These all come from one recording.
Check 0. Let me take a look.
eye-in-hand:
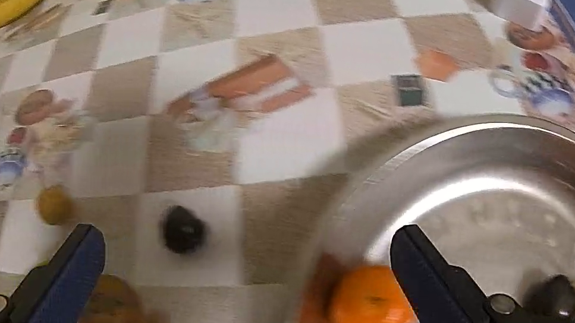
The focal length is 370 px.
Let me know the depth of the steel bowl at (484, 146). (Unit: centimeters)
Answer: 17.2 centimeters
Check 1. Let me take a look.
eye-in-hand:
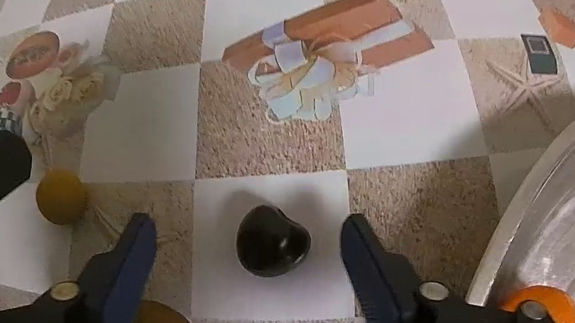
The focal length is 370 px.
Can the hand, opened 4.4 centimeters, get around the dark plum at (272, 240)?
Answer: Yes
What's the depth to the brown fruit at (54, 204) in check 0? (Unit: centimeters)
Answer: 22.5 centimeters
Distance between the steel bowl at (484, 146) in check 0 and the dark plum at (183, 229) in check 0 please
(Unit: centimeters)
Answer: 17.7 centimeters
